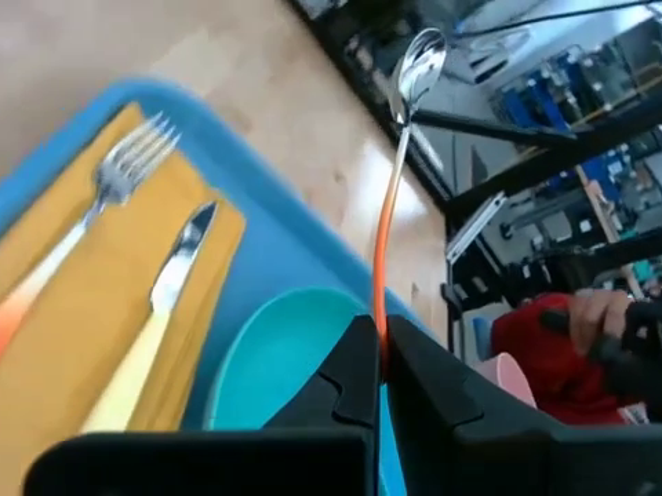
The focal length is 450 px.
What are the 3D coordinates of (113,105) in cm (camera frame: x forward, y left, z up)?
(28.0, 13.6, 8.9)

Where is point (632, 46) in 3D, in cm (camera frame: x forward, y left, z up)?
(453.6, -308.5, 207.0)

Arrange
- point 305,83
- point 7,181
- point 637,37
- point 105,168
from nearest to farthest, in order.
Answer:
1. point 7,181
2. point 105,168
3. point 305,83
4. point 637,37

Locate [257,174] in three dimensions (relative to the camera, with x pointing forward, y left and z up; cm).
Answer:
(37.5, 6.2, 6.2)

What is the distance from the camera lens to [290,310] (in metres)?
0.331

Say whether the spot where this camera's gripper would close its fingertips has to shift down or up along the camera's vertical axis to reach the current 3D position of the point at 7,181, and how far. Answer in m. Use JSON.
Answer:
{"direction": "up", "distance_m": 0.051}

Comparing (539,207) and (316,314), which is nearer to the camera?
(316,314)

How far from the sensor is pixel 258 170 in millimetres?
373

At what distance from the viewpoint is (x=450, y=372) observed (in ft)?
0.244

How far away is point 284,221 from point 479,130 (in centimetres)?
43.5

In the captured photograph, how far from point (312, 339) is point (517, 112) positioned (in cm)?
554.2

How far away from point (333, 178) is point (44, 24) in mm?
304

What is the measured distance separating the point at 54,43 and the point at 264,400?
0.269 meters

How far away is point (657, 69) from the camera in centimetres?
440.0

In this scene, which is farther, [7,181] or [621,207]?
[621,207]

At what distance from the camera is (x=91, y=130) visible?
26.2 cm

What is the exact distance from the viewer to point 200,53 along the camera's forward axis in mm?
411

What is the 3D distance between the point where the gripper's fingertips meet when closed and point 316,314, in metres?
0.250

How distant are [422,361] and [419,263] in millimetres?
555

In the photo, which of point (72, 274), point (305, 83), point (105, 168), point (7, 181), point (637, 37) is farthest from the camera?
point (637, 37)

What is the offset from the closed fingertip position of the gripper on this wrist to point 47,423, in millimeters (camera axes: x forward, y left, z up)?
(86, 136, -58)

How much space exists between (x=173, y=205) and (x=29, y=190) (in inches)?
3.56

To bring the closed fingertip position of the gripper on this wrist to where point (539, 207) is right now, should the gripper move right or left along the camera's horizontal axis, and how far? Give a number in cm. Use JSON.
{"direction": "right", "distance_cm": 221.1}

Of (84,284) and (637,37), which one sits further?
(637,37)

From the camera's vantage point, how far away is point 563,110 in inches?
192.26

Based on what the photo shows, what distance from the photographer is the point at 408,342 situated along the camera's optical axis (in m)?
0.089

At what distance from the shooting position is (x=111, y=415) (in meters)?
0.212
